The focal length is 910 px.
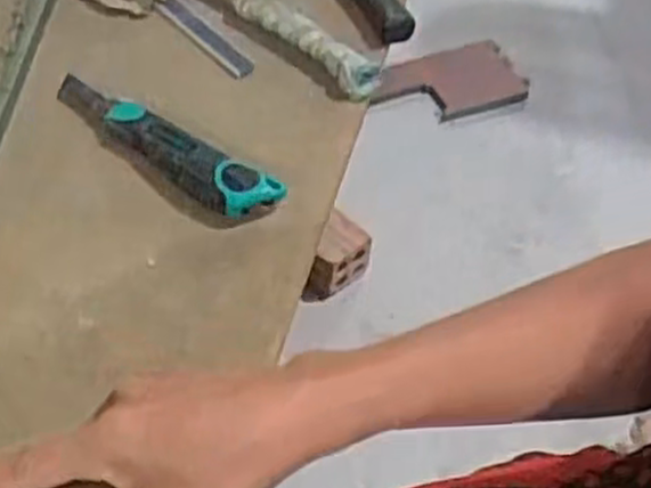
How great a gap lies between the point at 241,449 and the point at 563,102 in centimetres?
134.9

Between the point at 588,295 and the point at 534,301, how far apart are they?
2.4cm

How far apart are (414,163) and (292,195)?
801mm

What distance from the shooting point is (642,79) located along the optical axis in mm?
1644

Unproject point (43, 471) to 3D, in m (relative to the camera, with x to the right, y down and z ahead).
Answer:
(-0.112, 0.090, 0.358)

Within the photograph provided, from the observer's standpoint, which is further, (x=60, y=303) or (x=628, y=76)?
(x=628, y=76)

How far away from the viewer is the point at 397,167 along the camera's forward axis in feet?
4.486

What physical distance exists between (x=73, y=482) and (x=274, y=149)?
32.1 centimetres

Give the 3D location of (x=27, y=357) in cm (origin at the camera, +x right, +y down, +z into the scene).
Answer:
(-17.0, 6.5, 51.3)

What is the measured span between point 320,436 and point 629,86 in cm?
141.6

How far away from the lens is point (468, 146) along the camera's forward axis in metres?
1.457

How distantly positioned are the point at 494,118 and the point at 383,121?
0.221m

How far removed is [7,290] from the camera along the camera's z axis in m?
0.545

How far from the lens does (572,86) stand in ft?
5.290

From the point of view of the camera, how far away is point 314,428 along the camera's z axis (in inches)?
14.38

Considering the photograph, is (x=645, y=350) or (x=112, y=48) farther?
(x=112, y=48)

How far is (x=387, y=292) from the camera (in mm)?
1276

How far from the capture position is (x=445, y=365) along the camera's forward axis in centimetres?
38.7

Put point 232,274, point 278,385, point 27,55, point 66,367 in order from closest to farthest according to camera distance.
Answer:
point 278,385 → point 66,367 → point 232,274 → point 27,55

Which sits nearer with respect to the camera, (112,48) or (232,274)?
(232,274)

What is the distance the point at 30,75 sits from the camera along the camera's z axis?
2.118 ft

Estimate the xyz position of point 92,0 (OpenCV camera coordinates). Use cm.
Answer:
(-18.6, -19.4, 71.1)

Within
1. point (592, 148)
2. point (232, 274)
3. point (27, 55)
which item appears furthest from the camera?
point (592, 148)
